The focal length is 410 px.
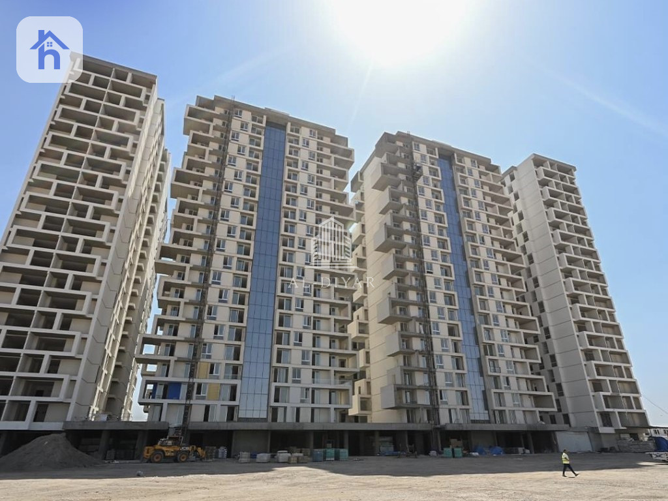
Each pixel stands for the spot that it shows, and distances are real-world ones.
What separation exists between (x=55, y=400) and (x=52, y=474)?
1736 cm

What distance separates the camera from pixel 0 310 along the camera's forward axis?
46.8 meters

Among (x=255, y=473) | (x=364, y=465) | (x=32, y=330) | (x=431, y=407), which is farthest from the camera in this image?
(x=431, y=407)

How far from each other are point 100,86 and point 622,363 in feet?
335

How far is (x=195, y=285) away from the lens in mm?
57688

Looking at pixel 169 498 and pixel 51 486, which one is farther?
pixel 51 486

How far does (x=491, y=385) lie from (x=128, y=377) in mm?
63987

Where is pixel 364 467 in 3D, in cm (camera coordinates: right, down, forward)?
(274, 1958, 3734)

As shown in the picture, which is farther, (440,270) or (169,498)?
(440,270)

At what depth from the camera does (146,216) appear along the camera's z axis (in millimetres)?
77812

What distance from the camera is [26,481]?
87.7ft

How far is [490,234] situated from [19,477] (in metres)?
75.3

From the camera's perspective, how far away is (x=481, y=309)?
70688 millimetres

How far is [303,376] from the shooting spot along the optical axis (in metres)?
57.9

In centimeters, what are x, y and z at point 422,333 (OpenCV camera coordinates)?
(1377, 1286, 6444)

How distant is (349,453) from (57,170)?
56907mm

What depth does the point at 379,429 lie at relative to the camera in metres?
55.3

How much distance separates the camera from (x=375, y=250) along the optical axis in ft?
244

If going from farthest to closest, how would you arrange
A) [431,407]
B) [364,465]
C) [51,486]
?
[431,407] → [364,465] → [51,486]

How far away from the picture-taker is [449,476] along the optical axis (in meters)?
30.5

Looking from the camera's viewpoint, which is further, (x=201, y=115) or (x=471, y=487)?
(x=201, y=115)

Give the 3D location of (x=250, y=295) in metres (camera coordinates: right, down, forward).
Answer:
(-12.17, 6.54, 60.53)

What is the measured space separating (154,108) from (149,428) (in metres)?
53.7
